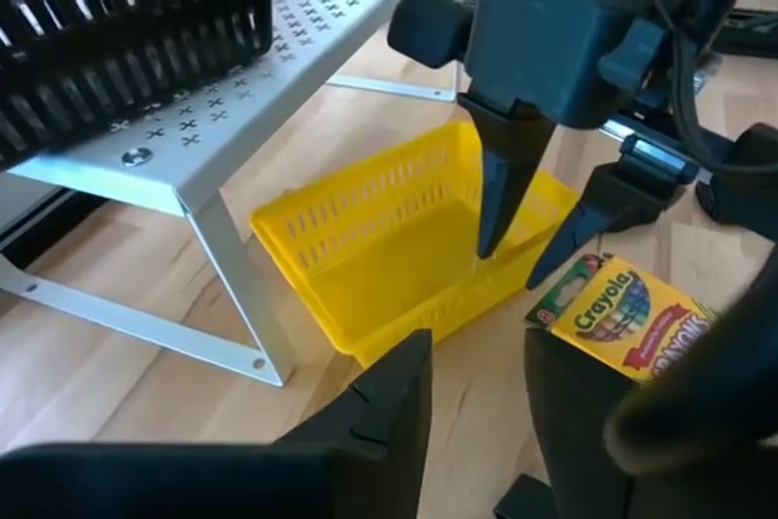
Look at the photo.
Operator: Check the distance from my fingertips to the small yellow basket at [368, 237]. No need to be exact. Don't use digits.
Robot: eight inches
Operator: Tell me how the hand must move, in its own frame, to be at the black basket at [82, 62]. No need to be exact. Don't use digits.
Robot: five inches left, three inches up and two inches forward
